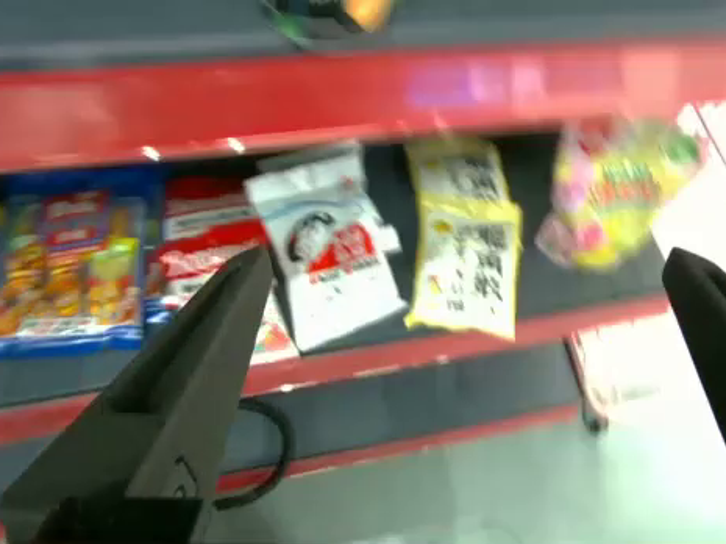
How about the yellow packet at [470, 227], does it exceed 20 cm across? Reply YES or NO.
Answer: NO
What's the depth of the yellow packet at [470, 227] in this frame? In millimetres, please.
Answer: about 679 mm
